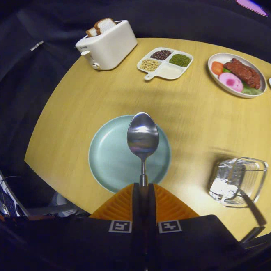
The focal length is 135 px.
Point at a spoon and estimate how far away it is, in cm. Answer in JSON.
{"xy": [142, 137], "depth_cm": 15.5}
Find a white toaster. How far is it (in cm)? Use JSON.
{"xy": [106, 45], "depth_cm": 33.3}
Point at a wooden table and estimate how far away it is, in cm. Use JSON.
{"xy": [191, 115], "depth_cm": 32.1}
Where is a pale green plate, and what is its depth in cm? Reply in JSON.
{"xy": [109, 156], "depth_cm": 32.5}
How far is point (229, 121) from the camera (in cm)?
29.0
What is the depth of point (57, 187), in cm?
33.9
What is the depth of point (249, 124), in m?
0.272
